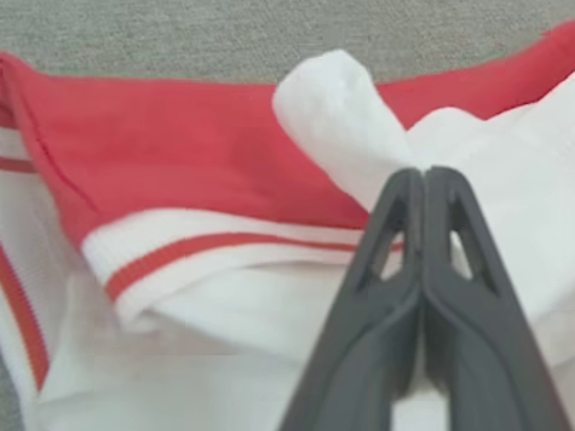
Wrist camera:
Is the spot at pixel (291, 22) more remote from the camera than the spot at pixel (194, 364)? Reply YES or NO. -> YES
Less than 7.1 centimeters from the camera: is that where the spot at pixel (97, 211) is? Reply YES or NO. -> NO
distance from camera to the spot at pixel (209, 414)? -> 14.8 centimeters
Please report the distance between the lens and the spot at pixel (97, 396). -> 14.8 centimeters
